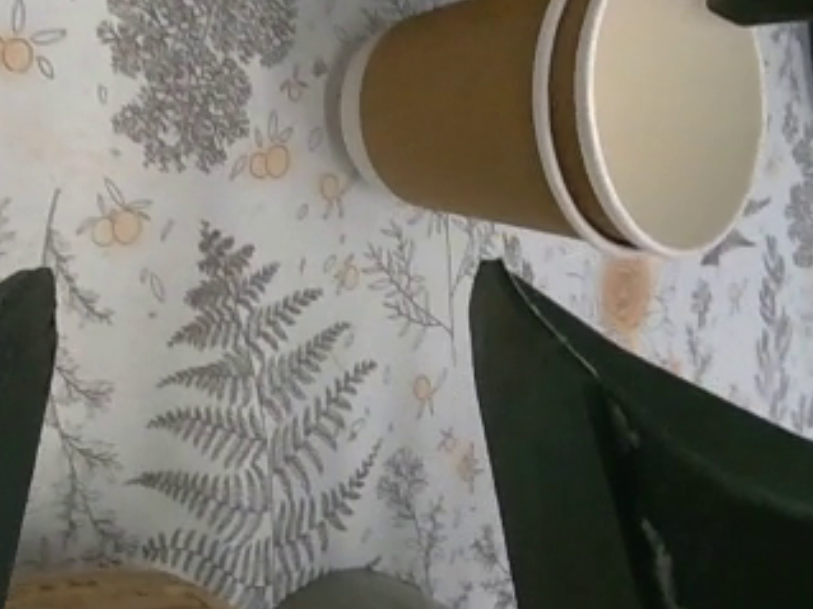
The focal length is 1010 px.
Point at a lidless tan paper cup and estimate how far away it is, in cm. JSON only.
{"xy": [579, 103], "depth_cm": 24.5}
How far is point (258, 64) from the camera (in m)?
0.335
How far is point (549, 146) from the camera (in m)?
0.251
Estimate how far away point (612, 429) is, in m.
0.090
